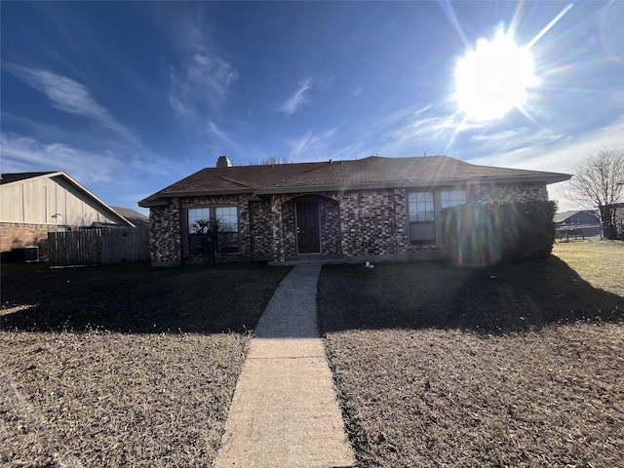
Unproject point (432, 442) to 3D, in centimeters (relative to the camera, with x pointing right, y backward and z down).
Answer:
(93, -243, 160)

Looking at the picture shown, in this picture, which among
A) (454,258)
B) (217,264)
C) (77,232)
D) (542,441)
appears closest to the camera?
(542,441)

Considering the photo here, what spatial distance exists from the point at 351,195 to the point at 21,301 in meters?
9.32

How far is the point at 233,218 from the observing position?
12.6 metres

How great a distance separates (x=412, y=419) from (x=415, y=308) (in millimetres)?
3248

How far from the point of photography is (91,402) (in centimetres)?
301

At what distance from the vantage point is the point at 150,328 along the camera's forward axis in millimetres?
5250

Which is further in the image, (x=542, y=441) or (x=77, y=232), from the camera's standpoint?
(x=77, y=232)

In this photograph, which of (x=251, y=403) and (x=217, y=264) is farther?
(x=217, y=264)

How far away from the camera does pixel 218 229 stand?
12.6 m

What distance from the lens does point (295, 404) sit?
3043 millimetres

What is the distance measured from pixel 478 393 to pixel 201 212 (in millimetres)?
11563

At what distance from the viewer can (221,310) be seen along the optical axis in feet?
19.9

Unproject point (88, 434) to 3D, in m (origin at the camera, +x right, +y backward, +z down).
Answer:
(-1.81, -2.56, 1.62)

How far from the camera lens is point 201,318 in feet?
18.6

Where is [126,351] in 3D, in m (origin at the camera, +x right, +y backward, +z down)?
(-2.50, -4.25, 1.58)

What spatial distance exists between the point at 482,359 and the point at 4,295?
11.0 metres

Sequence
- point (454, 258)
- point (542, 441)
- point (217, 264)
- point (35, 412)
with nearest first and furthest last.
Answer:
point (542, 441) < point (35, 412) < point (454, 258) < point (217, 264)

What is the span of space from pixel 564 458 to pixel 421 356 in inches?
68.6

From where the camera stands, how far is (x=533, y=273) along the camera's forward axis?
25.5 ft

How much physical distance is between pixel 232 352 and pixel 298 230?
28.2ft

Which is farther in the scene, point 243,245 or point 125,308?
point 243,245

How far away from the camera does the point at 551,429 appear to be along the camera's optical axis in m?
2.54
